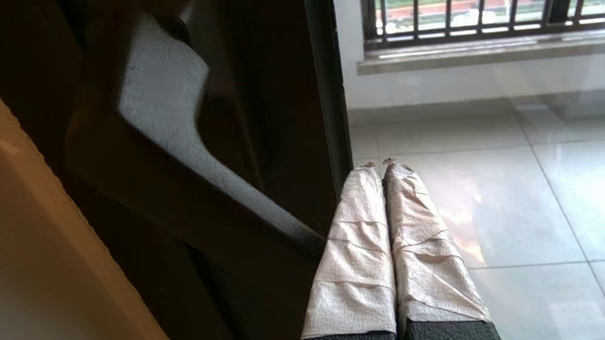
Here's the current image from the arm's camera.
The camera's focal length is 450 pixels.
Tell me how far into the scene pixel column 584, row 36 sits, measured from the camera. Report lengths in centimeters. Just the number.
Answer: 173.7
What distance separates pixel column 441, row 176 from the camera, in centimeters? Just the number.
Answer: 165.0
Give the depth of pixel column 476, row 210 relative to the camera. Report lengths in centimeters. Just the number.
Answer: 149.1
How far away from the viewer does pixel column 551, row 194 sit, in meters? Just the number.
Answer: 1.485
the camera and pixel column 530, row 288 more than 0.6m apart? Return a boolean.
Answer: true
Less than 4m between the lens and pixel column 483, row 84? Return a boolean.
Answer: true
